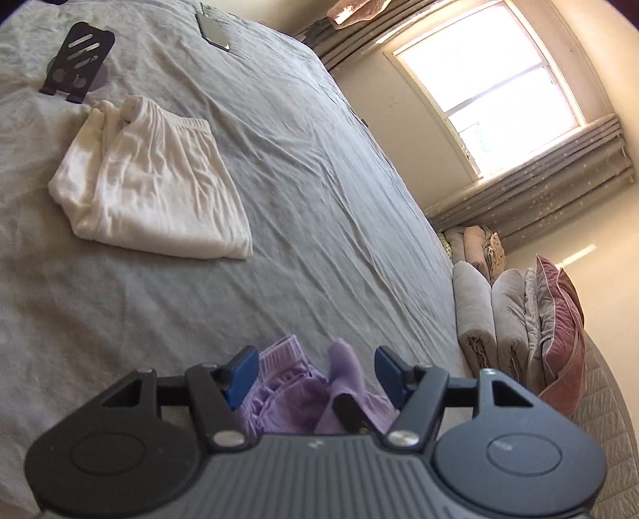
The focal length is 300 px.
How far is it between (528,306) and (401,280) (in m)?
0.786

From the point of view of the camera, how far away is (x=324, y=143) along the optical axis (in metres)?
0.694

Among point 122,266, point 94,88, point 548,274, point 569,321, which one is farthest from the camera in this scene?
point 548,274

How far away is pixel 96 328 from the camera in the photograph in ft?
0.479

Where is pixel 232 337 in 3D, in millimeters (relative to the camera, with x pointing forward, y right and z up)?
(240, -70, -47)

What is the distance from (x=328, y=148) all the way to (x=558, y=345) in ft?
3.049

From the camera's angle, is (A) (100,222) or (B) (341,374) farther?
(B) (341,374)

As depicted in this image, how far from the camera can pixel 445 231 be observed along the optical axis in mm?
2390

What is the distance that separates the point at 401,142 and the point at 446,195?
1.987 feet

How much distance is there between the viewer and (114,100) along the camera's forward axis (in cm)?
22.2

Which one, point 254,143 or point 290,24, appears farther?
point 290,24

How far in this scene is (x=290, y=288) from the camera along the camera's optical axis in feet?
1.099

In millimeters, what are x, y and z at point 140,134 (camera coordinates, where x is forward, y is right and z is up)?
(208, -156, 130)

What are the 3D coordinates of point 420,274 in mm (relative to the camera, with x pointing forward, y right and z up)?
(865, 316, 19)

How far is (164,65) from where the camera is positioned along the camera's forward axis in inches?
12.28

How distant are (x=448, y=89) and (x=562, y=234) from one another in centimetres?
165.6

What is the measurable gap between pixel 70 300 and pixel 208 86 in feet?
1.310

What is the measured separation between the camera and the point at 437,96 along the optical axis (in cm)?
207.8

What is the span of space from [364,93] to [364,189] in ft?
6.319

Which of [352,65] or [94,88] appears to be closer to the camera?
[94,88]

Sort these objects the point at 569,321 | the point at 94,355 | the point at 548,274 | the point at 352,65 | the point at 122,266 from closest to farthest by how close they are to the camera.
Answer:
the point at 94,355
the point at 122,266
the point at 569,321
the point at 548,274
the point at 352,65

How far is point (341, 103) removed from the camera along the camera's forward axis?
3.988 feet

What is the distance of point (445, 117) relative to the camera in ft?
6.961
